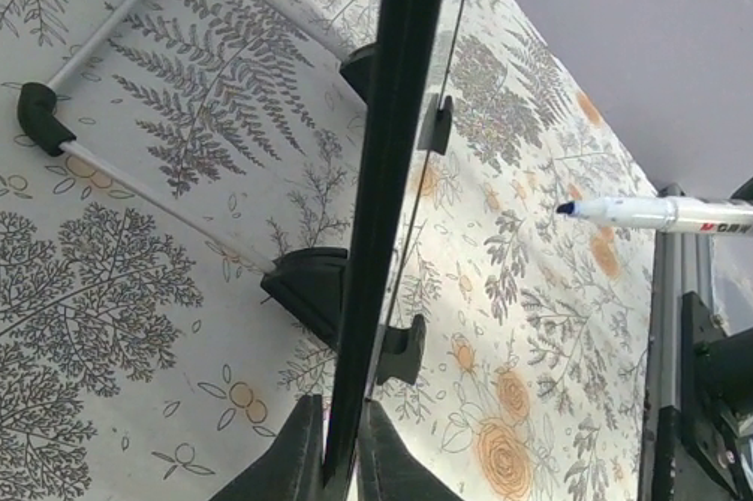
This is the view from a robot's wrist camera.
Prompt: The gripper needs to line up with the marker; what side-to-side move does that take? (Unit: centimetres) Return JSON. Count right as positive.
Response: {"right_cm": 9.0}

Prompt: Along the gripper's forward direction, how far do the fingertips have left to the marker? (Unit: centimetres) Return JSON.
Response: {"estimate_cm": 5.4}

